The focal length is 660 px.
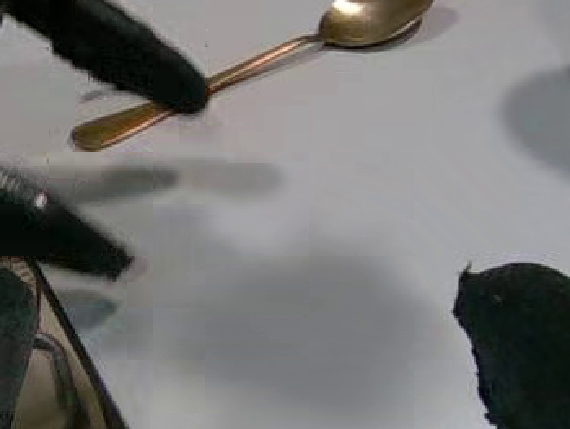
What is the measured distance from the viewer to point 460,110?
285 mm

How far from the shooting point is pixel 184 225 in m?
0.23

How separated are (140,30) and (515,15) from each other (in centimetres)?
20.9

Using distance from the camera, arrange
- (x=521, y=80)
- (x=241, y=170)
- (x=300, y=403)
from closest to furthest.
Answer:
1. (x=300, y=403)
2. (x=241, y=170)
3. (x=521, y=80)

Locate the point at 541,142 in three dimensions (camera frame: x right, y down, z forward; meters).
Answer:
(0.096, -0.027, 0.267)

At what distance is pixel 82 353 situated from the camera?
7.74 inches

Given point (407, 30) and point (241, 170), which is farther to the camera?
point (407, 30)

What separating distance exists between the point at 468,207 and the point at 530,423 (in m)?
0.16

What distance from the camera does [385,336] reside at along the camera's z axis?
0.20 meters

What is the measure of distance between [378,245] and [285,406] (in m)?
0.07

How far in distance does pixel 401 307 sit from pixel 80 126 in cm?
15.5

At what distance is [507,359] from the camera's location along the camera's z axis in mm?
88

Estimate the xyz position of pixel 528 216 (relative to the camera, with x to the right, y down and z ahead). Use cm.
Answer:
(8.1, 0.1, 23.6)

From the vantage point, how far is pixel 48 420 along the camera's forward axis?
0.87 meters

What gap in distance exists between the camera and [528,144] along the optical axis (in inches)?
10.48

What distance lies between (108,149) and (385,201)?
0.11 m

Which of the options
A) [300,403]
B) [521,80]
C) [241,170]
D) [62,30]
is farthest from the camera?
[521,80]

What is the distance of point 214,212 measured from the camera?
0.777 feet

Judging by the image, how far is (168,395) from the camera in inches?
7.20

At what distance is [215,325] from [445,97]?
15.2 centimetres

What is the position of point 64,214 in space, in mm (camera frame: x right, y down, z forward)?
(-60, 0, 174)

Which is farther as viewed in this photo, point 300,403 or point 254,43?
point 254,43
